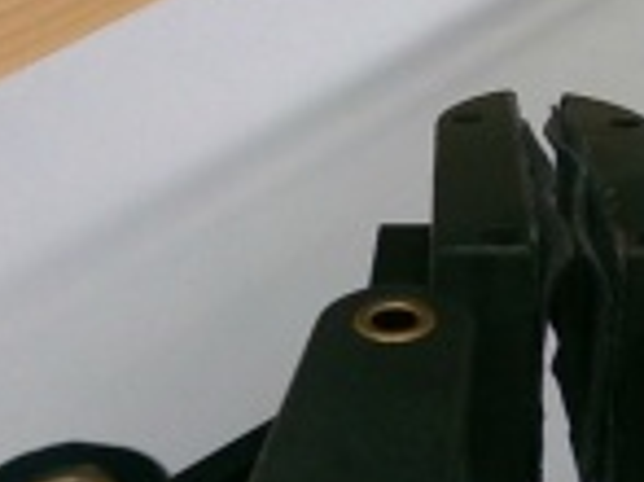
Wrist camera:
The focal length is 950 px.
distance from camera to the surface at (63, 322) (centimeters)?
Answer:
17.5 centimetres
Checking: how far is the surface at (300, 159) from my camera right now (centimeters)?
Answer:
18.9 centimetres
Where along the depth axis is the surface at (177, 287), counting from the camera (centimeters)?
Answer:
17.7 centimetres
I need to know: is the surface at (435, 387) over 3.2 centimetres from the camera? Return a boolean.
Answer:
True
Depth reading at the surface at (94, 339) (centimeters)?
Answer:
17.3 centimetres
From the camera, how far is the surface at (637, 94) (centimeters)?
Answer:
19.1 centimetres
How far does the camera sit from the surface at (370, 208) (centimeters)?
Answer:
18.2 centimetres
